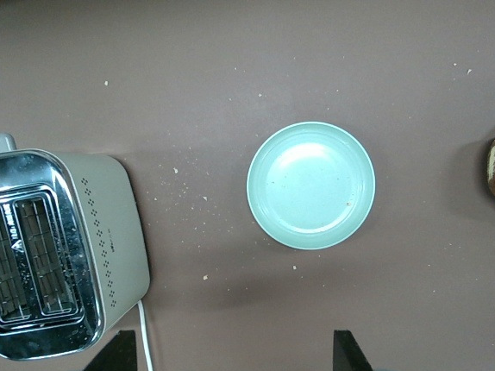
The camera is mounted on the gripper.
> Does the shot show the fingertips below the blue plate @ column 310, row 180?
yes
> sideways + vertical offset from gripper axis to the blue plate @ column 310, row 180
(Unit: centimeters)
right by 9.6, up by 7.7
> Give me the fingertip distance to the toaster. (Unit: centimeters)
30.6
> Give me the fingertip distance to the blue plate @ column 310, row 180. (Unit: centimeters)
40.3
